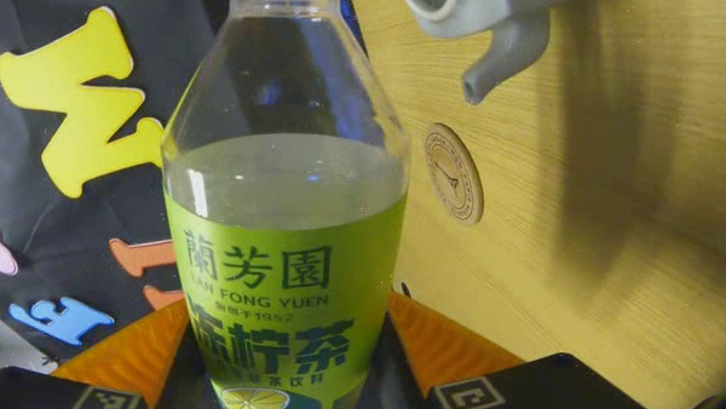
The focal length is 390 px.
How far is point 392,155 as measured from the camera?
0.281 feet

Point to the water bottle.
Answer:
[284, 199]

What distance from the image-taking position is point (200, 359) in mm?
110

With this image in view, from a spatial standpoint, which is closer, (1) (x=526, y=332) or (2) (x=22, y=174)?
(1) (x=526, y=332)

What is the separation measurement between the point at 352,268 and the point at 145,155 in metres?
0.63

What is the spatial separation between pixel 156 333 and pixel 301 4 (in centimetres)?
11.3

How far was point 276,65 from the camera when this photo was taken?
7.4cm

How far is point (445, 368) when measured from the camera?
95 millimetres

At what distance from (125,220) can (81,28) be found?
16.56 inches

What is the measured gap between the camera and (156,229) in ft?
2.18

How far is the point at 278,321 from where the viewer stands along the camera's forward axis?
0.09m

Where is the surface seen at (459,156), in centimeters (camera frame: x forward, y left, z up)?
(34.9, -9.0, 4.7)

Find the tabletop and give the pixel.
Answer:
[695,90]

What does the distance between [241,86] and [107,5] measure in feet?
2.10

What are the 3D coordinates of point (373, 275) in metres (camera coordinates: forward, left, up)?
(0.093, -0.003, -0.020)

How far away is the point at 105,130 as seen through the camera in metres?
0.55

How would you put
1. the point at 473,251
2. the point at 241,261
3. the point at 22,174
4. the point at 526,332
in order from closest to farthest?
the point at 241,261 < the point at 526,332 < the point at 473,251 < the point at 22,174

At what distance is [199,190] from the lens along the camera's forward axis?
0.07m

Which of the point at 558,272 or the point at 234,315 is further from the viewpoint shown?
the point at 558,272
